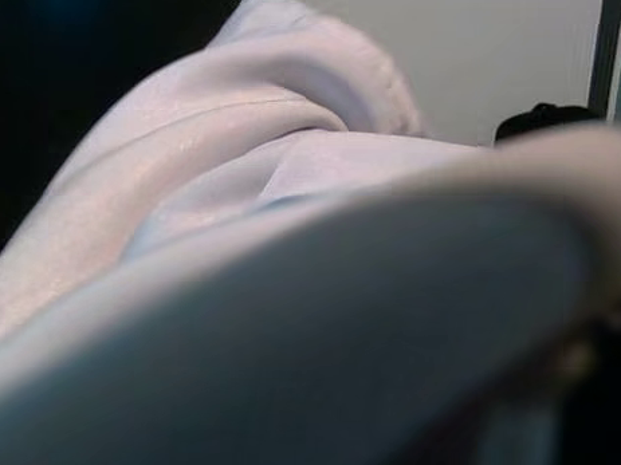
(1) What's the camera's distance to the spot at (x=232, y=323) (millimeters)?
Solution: Around 94 mm.
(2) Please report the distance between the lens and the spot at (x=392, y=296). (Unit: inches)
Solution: Around 4.1 in.
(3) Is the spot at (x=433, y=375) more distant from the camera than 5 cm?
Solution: Yep.
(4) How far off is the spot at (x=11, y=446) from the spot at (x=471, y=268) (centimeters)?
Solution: Around 10.4 cm.
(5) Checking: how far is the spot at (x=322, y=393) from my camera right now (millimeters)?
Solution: Around 102 mm.
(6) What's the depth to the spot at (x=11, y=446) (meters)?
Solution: Around 0.113 m.
